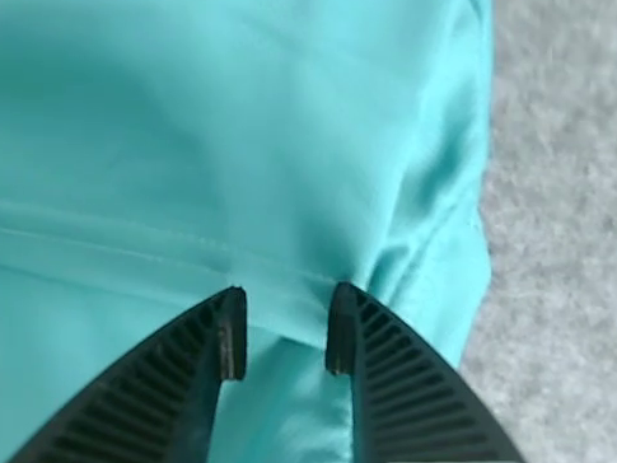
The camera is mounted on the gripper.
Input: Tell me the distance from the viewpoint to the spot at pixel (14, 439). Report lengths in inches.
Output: 5.7 inches
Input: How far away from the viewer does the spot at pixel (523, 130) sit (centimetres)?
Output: 13.5 centimetres
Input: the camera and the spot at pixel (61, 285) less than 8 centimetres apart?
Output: no
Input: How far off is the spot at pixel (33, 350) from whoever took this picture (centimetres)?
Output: 14.0 centimetres
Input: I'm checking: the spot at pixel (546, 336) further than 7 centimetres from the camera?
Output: yes
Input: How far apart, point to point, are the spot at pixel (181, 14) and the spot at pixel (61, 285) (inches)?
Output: 2.7 inches
